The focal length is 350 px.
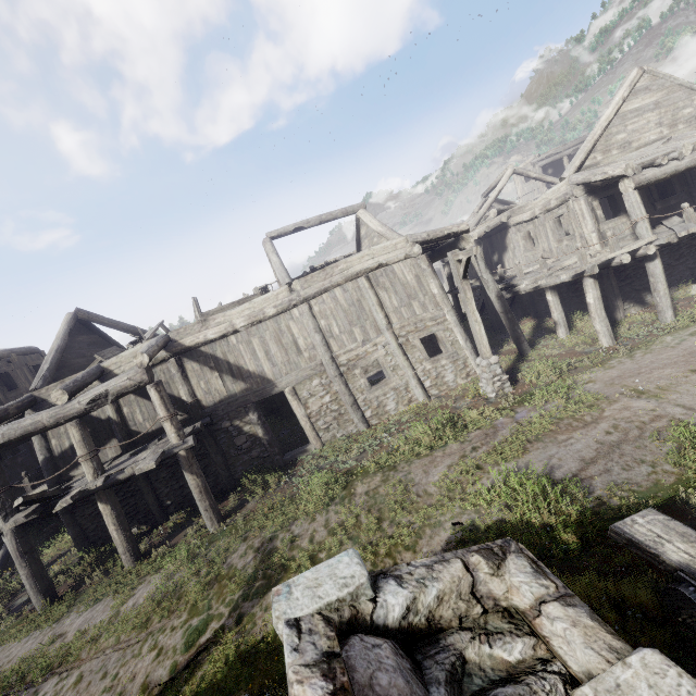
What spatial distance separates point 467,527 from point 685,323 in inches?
418

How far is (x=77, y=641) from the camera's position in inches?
287

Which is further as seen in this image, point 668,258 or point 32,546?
point 668,258

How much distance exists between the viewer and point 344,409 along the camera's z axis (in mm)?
12562

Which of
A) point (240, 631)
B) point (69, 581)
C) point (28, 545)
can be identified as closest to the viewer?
point (240, 631)

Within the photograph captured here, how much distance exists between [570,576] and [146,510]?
40.1ft

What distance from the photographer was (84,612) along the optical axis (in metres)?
8.20

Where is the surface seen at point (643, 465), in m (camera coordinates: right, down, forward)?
(5.24, 2.09, 6.18)

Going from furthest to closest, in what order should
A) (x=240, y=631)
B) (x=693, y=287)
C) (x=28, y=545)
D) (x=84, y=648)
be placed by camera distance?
1. (x=693, y=287)
2. (x=28, y=545)
3. (x=84, y=648)
4. (x=240, y=631)

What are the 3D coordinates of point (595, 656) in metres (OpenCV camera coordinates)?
(1.02, 1.27, 1.44)

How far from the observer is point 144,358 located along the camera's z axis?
373 inches

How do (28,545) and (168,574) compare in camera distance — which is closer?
(168,574)

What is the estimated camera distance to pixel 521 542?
221 inches

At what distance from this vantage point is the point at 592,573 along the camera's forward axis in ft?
15.1

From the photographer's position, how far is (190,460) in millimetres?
9758

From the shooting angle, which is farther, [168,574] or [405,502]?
[168,574]

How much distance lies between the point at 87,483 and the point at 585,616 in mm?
11367

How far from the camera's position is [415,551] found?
20.2ft

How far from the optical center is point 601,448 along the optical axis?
693cm

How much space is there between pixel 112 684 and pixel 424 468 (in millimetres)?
7039

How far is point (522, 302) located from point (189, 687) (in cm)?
2025

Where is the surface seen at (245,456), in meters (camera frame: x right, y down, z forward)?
(-3.57, 3.76, 12.09)

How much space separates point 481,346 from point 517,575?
9942 millimetres
